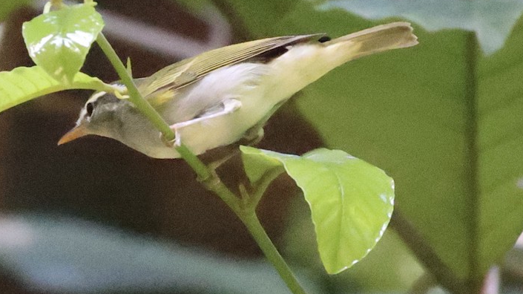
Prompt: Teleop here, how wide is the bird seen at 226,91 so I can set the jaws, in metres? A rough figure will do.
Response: 0.03 metres, roughly.

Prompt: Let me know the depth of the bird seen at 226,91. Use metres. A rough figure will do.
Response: That's 0.37 metres.

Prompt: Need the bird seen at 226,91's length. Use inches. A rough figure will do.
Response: 4 inches end to end.

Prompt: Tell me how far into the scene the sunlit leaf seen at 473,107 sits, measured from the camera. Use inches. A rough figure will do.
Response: The camera is 15 inches from the sunlit leaf seen at 473,107.

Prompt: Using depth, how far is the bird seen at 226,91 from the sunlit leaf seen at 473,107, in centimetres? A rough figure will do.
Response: Around 8 centimetres, point to point.

